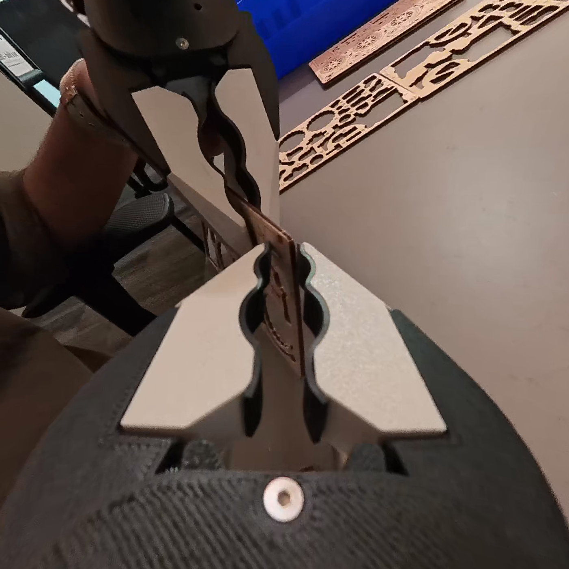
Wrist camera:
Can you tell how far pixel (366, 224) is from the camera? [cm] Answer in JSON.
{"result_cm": 23.0}
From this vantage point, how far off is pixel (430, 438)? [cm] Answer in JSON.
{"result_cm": 6.4}
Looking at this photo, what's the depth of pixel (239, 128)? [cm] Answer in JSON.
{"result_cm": 16.7}
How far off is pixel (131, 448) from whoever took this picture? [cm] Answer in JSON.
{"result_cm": 6.2}
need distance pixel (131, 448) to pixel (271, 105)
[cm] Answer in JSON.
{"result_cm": 17.1}
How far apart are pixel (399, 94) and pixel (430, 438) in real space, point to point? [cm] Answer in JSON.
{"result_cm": 31.7}
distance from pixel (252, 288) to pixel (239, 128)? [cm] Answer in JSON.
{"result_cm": 10.5}
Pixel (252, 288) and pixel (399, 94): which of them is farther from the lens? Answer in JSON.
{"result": "pixel (399, 94)"}
